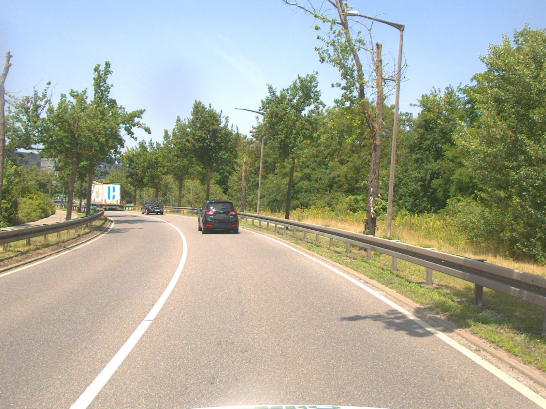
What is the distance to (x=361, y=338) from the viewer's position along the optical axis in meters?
6.48

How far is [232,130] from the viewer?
52460mm

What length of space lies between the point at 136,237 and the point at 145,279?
13886 millimetres

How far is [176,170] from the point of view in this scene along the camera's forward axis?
61.8m

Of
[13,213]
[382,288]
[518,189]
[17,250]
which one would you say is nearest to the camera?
[382,288]

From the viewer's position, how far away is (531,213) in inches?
624

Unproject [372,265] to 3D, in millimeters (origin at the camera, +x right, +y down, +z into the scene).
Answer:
(2339, 1362, 12999)

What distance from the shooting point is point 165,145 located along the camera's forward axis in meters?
61.4

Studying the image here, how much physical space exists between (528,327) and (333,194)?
1821 inches

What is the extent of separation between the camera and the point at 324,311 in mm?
8021

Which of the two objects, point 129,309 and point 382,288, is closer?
point 129,309

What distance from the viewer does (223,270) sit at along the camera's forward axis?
12.8 metres

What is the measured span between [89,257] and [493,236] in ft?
41.8

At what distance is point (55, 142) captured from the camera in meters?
25.4

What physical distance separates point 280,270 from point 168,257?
4.36 meters

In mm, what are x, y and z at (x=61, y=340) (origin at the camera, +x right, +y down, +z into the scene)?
(-2425, 1485, 6305)

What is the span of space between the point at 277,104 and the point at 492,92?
40.3ft

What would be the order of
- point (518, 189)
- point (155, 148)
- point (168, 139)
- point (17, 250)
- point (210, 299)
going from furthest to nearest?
1. point (155, 148)
2. point (168, 139)
3. point (518, 189)
4. point (17, 250)
5. point (210, 299)

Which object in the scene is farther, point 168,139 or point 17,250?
point 168,139

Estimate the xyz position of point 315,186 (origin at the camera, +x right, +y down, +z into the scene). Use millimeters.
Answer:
(4349, -1699, 56338)

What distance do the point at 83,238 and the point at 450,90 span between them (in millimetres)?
28657

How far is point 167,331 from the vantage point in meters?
6.93

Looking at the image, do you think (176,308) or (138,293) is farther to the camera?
(138,293)
